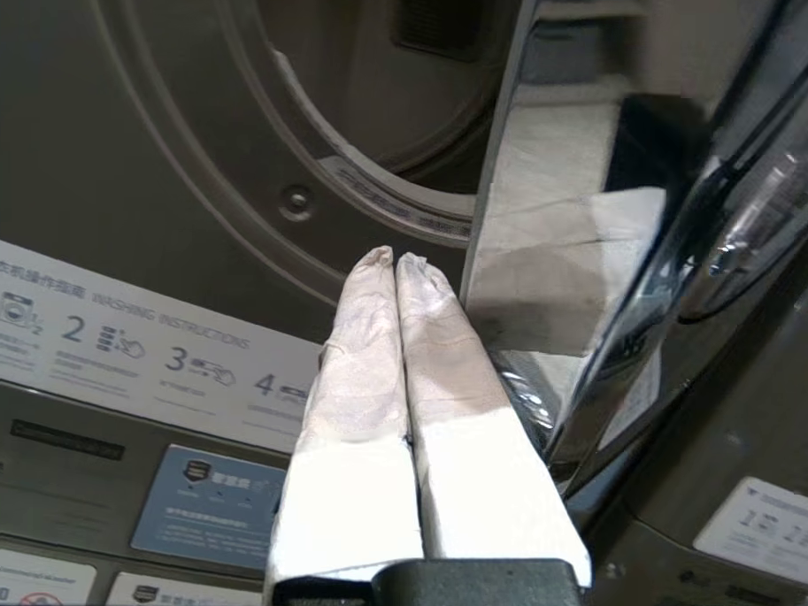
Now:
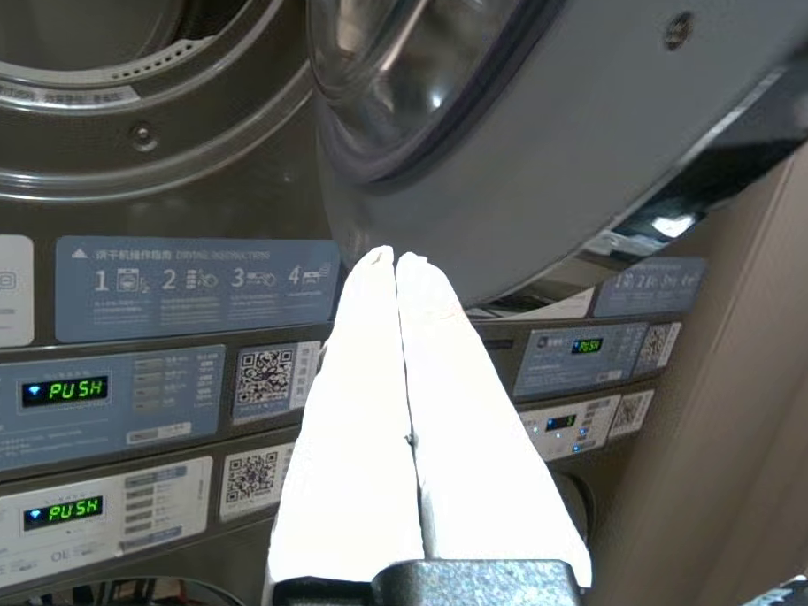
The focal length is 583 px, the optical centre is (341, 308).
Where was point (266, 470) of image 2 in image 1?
out of view
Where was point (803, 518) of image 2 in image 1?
out of view
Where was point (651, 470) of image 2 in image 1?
out of view
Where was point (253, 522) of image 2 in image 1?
out of view
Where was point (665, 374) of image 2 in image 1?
out of view
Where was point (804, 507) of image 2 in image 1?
out of view
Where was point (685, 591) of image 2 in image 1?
out of view
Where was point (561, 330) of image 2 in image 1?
out of view
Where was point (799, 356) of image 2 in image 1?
out of view
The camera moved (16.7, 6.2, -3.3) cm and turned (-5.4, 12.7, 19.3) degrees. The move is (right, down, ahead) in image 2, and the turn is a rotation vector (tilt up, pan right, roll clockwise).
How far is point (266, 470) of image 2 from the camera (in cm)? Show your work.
In image 1: out of view, so can't triangulate
Estimated depth ≈ 69.0 cm
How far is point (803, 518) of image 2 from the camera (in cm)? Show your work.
In image 1: out of view, so can't triangulate
Estimated depth ≈ 123.7 cm
